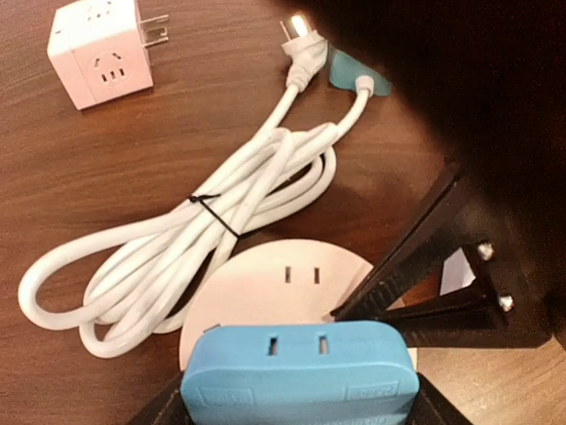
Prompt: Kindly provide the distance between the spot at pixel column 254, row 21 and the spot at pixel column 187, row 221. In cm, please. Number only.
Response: 20.2

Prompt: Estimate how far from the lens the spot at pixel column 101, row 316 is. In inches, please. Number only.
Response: 5.3

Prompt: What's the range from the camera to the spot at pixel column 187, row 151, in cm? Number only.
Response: 19.5

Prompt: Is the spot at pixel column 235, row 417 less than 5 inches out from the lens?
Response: Yes.

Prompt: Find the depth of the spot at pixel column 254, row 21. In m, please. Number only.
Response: 0.254

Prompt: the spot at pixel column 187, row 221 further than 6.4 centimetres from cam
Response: Yes.

